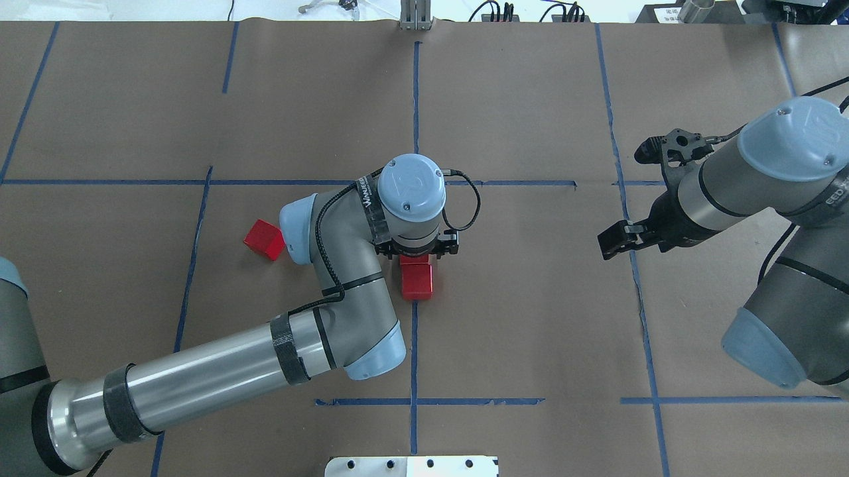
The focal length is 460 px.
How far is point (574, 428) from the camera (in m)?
0.743
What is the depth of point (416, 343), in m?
0.789
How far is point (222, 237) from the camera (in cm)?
85.5
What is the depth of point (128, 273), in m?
0.825
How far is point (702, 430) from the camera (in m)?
0.744
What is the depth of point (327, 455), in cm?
72.6
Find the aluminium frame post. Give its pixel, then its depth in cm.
(415, 14), 99.3 cm
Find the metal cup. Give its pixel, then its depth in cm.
(692, 11), 107.7 cm
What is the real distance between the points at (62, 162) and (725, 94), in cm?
135.0
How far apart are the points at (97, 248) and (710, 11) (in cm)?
139.8
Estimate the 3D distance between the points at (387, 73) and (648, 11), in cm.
65.8
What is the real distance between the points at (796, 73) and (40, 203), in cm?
155.5
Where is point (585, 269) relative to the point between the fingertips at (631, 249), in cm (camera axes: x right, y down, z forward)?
-2.1, 4.1, 14.3
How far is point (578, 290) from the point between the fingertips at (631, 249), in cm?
15.4
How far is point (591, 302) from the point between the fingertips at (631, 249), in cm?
15.7
